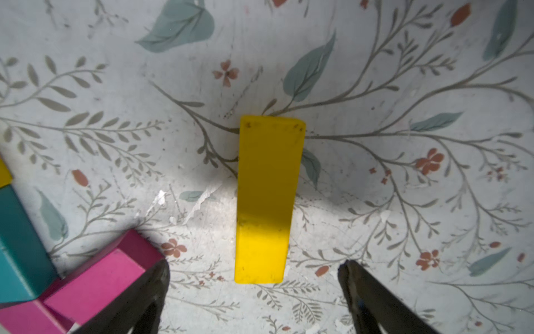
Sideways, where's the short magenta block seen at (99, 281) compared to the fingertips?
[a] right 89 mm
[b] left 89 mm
[b]
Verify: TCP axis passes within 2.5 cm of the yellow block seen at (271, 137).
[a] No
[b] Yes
[a]
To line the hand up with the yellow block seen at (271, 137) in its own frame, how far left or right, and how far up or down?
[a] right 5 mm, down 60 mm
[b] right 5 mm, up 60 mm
[b]
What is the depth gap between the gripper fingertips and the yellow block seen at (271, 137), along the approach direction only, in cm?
1.8 cm
